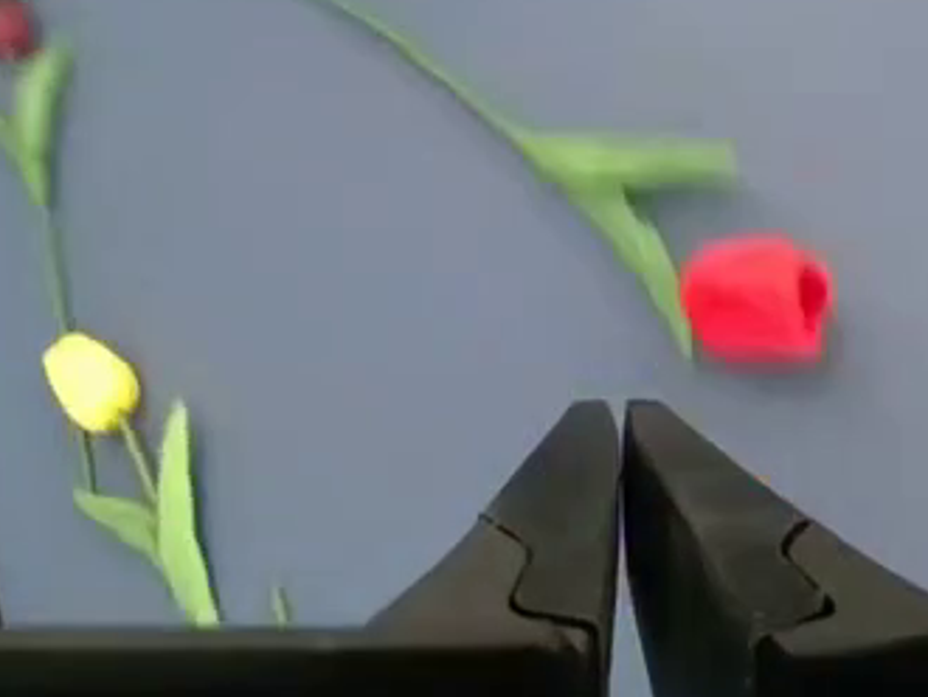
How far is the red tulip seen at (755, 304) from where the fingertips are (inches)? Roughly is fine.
About 6 in
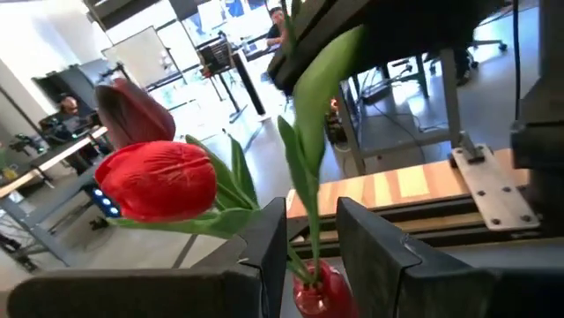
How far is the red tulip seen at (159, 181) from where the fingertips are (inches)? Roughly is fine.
About 2 in
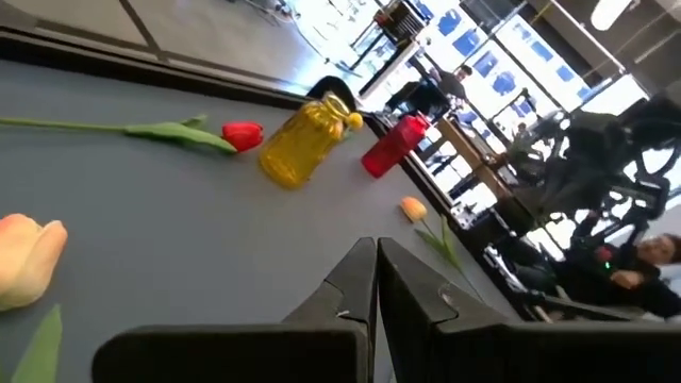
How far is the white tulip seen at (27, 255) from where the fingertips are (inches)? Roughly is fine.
About 7 in
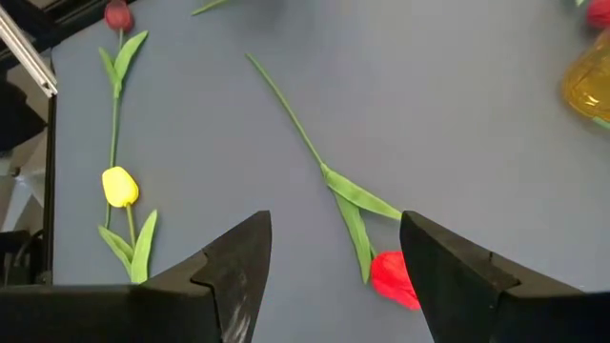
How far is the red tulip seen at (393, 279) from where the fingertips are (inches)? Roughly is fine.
About 6 in
